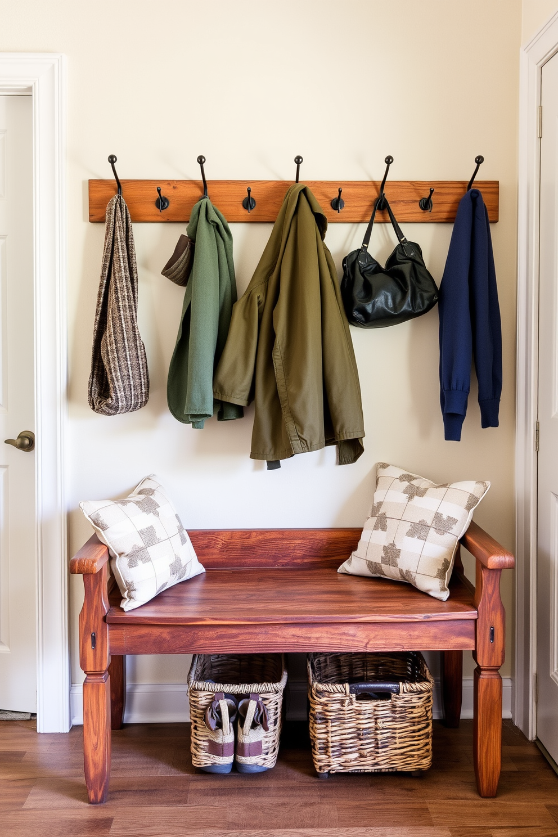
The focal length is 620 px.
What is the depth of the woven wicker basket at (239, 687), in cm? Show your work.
Edge pixels: (238, 654), (238, 770)
Actual size ≈ 33.8 cm
Size in the image = 770 − 654 = 116 px
Distance from the camera = focal length × actual size / size in the image = 620 × 33.8 / 116 = 180.7 cm
